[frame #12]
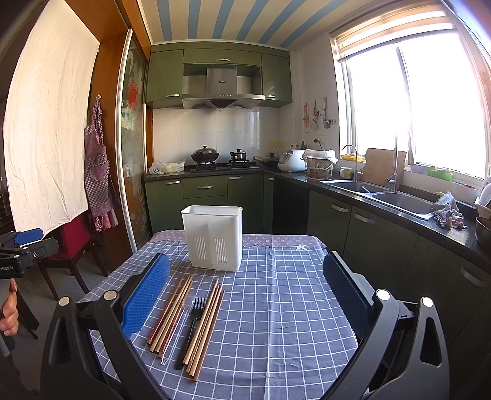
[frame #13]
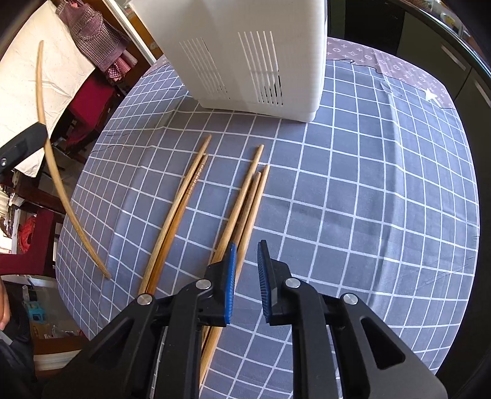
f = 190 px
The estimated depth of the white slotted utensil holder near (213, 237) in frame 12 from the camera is 44 centimetres.
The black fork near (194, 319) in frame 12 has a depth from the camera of 31 centimetres.
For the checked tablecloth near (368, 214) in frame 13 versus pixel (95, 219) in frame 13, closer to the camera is the checked tablecloth near (368, 214) in frame 13.
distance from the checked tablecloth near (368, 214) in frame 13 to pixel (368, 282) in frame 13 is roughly 5 centimetres
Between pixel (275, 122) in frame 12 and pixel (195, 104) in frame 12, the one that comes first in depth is pixel (195, 104) in frame 12.
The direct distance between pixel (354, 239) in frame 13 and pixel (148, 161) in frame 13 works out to 22 centimetres.
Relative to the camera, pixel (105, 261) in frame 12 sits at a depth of 140 centimetres.
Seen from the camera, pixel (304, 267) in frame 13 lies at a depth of 13 centimetres.
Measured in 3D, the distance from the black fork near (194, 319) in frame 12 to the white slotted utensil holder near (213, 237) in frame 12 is 20 centimetres.
